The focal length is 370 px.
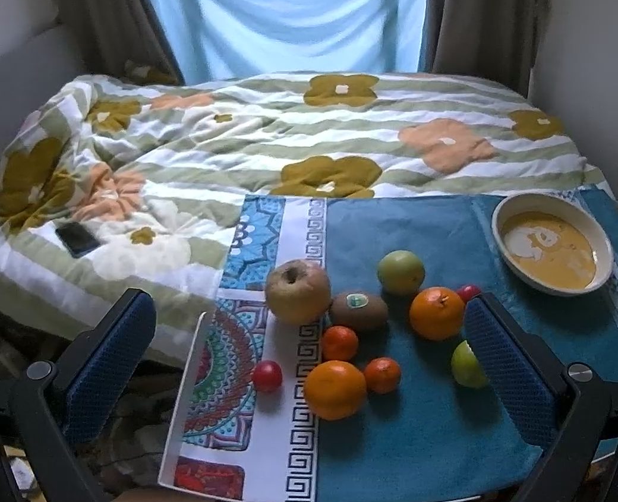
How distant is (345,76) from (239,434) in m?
1.294

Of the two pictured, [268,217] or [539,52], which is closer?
[268,217]

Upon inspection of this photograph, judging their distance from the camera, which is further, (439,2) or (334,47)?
(334,47)

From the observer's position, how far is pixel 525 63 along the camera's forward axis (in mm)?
1284

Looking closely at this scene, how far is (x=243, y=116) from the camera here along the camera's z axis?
1.126 m

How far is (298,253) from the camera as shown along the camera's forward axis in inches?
19.18

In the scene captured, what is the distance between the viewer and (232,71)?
1.581 m

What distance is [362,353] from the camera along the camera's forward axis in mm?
383

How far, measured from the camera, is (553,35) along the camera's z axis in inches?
42.12

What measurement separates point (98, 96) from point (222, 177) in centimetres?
75.0

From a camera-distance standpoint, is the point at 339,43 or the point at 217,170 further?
the point at 339,43

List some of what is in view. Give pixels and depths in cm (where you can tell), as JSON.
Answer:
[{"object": "green apple", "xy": [400, 271], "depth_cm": 40.3}, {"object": "brownish apple", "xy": [298, 290], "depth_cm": 37.1}, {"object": "phone", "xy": [76, 239], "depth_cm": 77.7}, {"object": "blue cloth-covered table", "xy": [403, 450], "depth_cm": 30.4}, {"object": "kiwi", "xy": [359, 310], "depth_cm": 37.9}, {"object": "lime-green fruit", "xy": [469, 365]}]

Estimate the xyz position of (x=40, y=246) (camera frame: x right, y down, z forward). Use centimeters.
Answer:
(-65.5, 2.0, 72.2)

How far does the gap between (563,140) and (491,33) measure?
724 mm

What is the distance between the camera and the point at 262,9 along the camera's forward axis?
1.374 m

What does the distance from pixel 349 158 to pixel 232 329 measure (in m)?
0.657

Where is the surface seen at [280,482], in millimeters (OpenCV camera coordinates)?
(-26, 214, 285)

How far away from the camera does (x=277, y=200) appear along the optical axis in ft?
1.848
